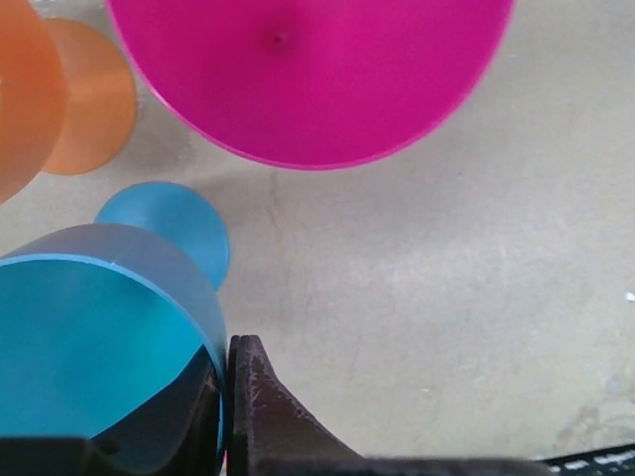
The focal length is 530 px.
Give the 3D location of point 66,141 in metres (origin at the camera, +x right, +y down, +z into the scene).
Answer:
(-0.125, -0.048, 0.254)

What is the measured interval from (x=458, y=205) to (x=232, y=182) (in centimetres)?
12.1

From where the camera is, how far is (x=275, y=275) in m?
0.29

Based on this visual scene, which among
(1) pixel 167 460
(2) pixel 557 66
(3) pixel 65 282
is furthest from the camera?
(2) pixel 557 66

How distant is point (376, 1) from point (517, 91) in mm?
144

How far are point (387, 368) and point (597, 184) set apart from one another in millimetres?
152

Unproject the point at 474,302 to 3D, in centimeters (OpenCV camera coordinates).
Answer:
(8.7, 3.7, 30.6)

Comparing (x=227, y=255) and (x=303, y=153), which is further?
(x=227, y=255)

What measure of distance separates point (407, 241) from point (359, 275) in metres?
0.03

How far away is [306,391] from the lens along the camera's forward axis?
11.98 inches

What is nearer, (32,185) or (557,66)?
(32,185)

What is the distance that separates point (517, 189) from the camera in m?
0.29

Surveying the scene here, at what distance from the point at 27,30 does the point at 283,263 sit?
185 mm

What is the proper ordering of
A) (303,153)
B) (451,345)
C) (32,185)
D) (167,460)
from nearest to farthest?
1. (167,460)
2. (303,153)
3. (32,185)
4. (451,345)

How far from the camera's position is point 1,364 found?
14.1 cm

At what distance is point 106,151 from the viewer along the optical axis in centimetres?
25.9

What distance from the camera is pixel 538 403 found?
32.5 cm

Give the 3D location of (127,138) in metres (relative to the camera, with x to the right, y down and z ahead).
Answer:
(-0.096, -0.050, 0.259)

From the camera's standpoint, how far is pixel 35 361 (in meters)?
0.15

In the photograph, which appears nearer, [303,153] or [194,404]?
[194,404]

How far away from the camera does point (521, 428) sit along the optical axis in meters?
0.33

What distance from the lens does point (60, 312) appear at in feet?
0.52

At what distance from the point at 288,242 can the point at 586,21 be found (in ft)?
0.61
